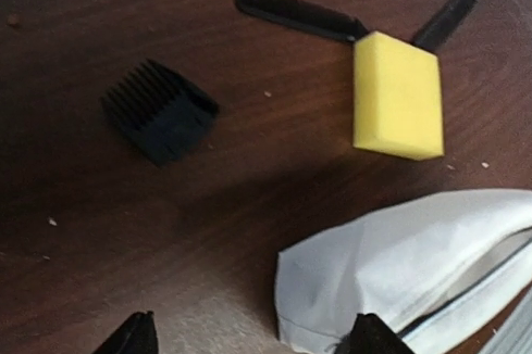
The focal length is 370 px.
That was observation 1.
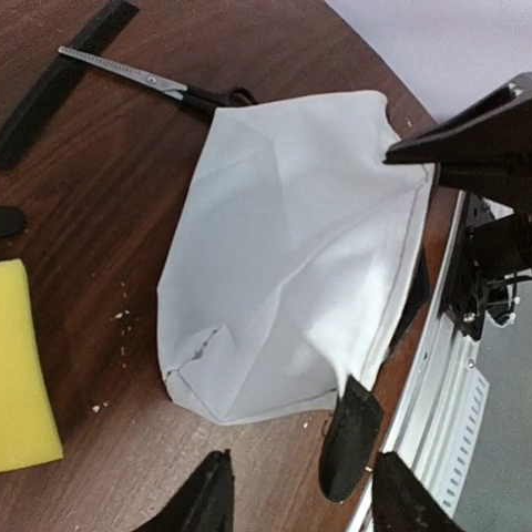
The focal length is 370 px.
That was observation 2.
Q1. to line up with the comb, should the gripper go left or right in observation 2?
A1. left

